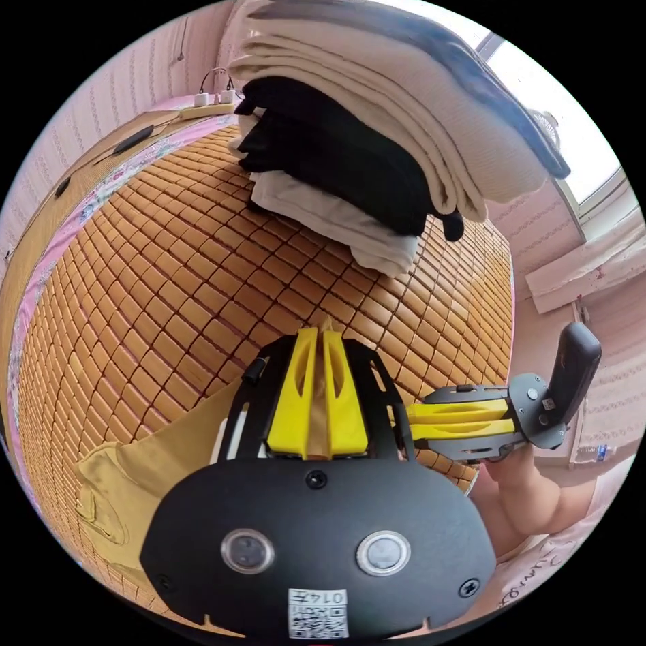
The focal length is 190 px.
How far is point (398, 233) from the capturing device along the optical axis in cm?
22.5

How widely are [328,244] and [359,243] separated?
0.042 meters

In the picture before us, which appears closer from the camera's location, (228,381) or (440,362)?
(228,381)

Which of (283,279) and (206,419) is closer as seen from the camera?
(206,419)

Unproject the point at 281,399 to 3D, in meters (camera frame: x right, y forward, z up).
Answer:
(-0.017, 0.074, -0.031)

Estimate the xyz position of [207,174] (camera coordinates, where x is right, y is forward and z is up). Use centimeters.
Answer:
(-20.3, 24.1, 26.3)

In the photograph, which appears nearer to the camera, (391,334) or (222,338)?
(222,338)

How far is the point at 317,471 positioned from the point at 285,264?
21.5 cm

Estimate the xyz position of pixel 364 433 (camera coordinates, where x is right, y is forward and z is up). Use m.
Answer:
(0.015, 0.063, -0.040)

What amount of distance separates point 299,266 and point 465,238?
0.419 metres

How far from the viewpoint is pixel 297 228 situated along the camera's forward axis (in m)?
0.241

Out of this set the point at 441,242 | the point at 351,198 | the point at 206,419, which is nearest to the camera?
the point at 206,419

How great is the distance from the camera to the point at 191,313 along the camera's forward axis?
182 mm

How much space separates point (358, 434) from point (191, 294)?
0.217 metres

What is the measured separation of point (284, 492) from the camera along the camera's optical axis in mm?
40

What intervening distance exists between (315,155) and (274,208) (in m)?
0.085

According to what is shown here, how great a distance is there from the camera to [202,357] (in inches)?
6.83

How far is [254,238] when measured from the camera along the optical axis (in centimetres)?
22.3

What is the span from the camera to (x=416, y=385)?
222 millimetres

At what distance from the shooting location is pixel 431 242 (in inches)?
12.25

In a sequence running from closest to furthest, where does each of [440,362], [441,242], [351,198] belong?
[351,198], [440,362], [441,242]

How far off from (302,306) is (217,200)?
215mm

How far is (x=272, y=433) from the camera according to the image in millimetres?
62
